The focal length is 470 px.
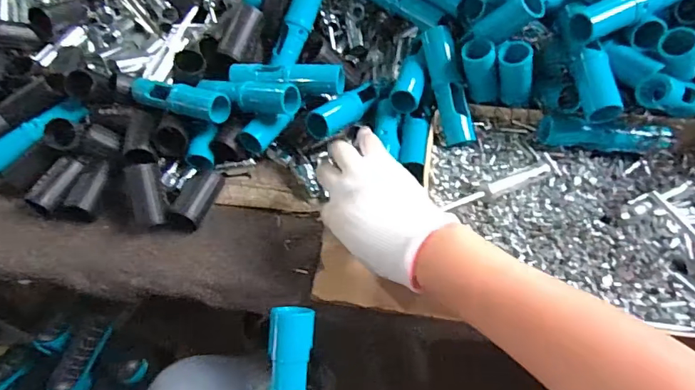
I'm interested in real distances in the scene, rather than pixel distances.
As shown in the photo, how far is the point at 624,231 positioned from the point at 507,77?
0.176 metres

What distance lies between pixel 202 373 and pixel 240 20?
1.353 ft

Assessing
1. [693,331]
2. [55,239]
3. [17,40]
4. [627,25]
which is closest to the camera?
[693,331]

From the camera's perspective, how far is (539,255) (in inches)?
15.94

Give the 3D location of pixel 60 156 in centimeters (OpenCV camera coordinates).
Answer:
(-30.7, -4.1, 50.0)

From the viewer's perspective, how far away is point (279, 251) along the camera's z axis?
0.468m

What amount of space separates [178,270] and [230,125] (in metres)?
0.158

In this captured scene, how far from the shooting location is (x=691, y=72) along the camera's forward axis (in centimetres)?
45.1

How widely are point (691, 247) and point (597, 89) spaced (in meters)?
0.157

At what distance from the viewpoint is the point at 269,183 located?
51.9cm

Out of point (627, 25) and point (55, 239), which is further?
point (55, 239)

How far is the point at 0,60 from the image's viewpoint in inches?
21.50

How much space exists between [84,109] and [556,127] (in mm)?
505

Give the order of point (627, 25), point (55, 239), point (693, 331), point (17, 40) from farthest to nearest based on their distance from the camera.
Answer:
point (17, 40), point (55, 239), point (627, 25), point (693, 331)

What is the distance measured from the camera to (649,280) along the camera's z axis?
15.53 inches

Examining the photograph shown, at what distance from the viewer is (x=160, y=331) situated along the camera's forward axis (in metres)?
0.649

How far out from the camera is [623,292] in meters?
0.389

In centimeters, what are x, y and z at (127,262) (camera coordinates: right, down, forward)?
(-22.2, 6.8, 46.8)

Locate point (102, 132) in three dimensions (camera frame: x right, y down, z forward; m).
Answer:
(-0.264, -0.067, 0.504)

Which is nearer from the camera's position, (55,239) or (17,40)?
(55,239)

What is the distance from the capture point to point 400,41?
56.3 cm

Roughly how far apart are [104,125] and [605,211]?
20.13 inches
